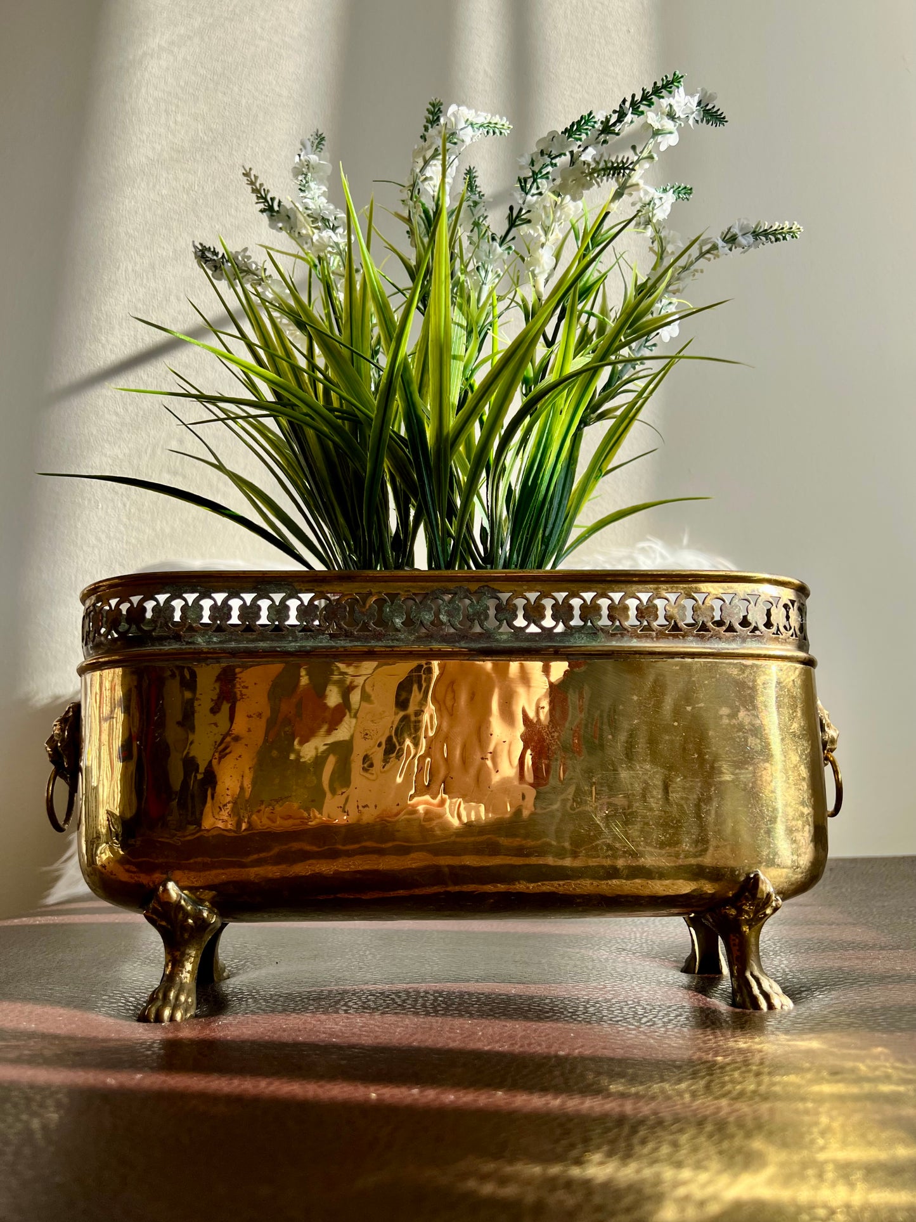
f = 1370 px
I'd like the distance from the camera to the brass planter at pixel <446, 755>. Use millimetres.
489

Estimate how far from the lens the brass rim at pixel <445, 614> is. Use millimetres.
495

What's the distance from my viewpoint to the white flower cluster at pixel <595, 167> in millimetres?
537

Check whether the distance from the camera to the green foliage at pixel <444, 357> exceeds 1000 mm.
No.

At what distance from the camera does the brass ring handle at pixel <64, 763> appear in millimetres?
538

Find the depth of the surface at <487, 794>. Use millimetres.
487

